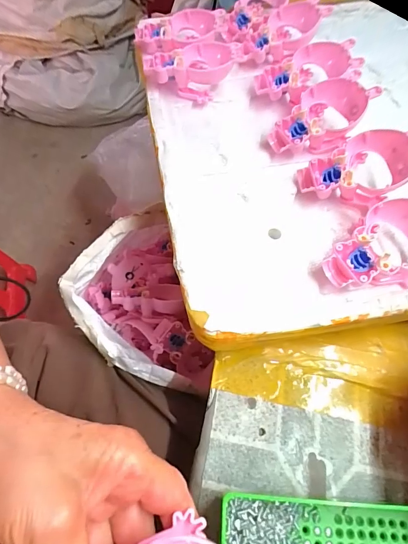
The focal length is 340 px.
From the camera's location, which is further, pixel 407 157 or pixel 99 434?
pixel 407 157

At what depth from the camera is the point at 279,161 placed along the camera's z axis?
1.105 feet

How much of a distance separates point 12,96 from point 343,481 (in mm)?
1552

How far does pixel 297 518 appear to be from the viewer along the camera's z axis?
217mm

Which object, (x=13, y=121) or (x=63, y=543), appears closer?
(x=63, y=543)

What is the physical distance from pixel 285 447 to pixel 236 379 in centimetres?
5.8

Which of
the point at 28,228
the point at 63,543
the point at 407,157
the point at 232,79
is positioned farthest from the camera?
the point at 28,228

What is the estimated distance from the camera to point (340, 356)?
277 millimetres

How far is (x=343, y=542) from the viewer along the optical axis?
0.214 m

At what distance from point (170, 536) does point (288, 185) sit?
27.4cm

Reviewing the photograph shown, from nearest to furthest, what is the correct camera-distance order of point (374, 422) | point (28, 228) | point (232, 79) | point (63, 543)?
point (63, 543) < point (374, 422) < point (232, 79) < point (28, 228)

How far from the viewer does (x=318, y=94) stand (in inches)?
13.37

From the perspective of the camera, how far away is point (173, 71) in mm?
356

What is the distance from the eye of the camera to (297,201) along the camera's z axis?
0.315m

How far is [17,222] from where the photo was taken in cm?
114.1

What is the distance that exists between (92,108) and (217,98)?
3.481 feet

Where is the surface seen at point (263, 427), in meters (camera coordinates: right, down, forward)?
(0.043, 0.114, 0.251)

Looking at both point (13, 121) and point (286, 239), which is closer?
point (286, 239)

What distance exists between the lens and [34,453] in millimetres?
153

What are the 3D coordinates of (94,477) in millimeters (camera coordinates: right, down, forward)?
(-53, 100, 167)

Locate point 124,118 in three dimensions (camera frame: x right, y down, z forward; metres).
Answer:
(-0.306, -0.595, 1.328)

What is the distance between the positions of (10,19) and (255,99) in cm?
131.3

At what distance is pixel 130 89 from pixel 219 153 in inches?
43.24
